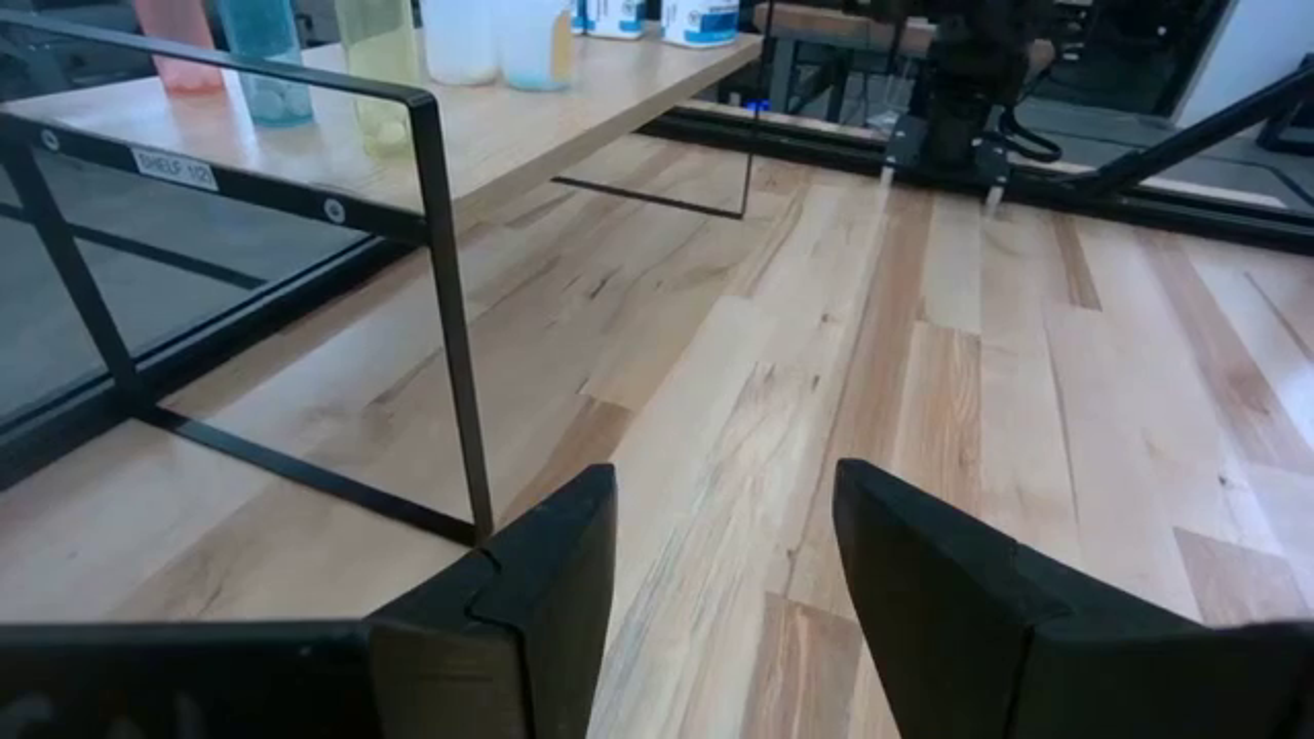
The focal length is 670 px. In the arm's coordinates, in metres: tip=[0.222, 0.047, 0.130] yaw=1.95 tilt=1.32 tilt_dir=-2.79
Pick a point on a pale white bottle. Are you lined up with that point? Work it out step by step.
Pale white bottle: pixel (448, 37)
Going straight down, the gripper lands: below the picture
Error right in the picture ~ -0.114 m
Error up in the picture ~ 0.267 m
Picture right, in the arm's axes = (cos(yaw), sin(yaw)) = (cos(1.95), sin(1.95)) = (-0.370, 0.929)
Picture up, in the arm's axes = (-sin(yaw), cos(yaw)) = (-0.929, -0.370)
Move = error right * picture right + error up * picture up = -0.114 * (-0.370, 0.929) + 0.267 * (-0.929, -0.370) = (-0.206, -0.205) m
Goal = tip + move = (0.222, 0.047) + (-0.206, -0.205) = (0.016, -0.158) m
Distance to move = sqrt((-0.206)**2 + (-0.205)**2) = 0.291 m
Lined up (within 0.02 m)? 0.291 >= 0.02, so no
